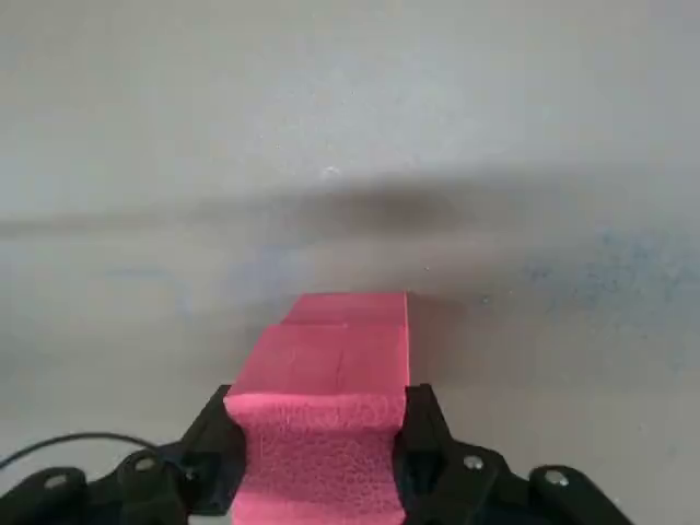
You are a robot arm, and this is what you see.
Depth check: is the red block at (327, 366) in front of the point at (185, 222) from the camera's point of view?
yes
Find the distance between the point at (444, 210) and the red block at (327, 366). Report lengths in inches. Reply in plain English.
The estimated distance from the red block at (327, 366) to the point at (444, 210) is 5.3 inches.
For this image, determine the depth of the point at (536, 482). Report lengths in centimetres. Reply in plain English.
From the viewpoint of this photo, the point at (536, 482) is 9.2 centimetres away.
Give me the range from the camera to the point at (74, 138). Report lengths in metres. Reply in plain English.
In camera coordinates, the point at (74, 138) has a depth of 0.245 metres.
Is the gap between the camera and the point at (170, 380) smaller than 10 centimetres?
no
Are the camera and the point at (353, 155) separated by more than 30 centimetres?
no
